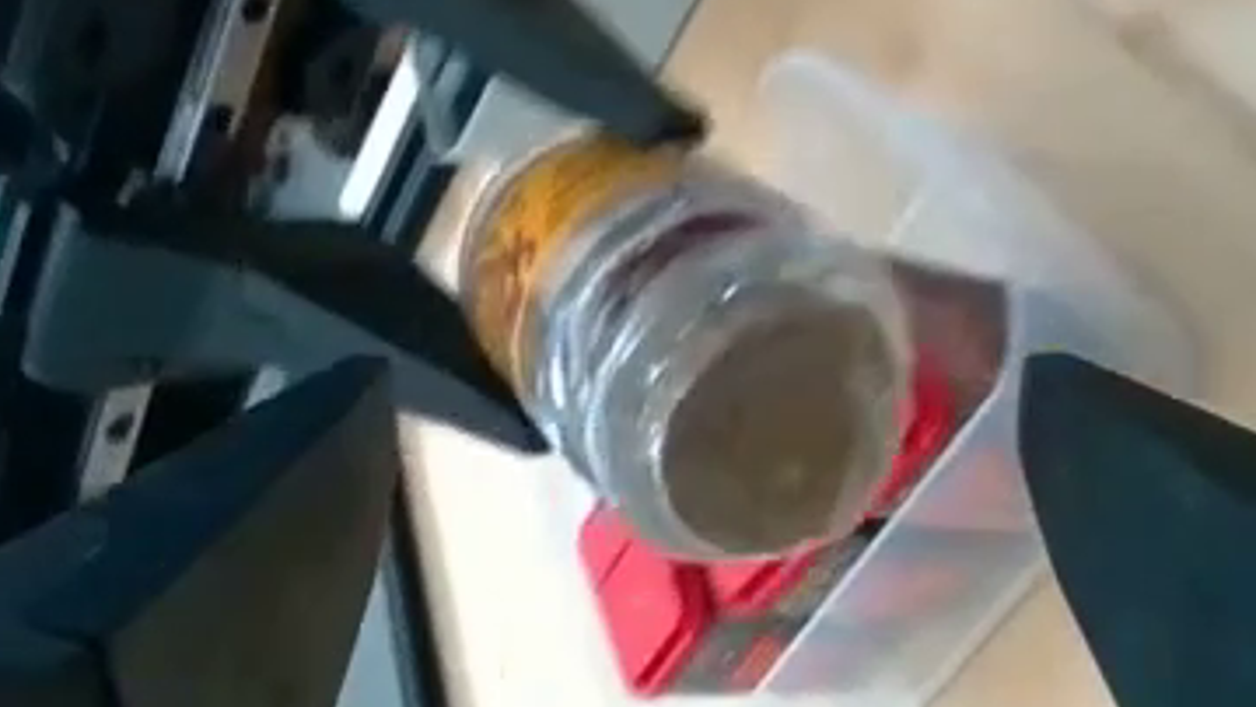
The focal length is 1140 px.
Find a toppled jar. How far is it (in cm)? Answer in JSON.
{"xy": [687, 323], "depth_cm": 11.1}
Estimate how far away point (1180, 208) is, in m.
0.31
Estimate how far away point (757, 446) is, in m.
0.11
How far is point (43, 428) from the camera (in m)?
0.19
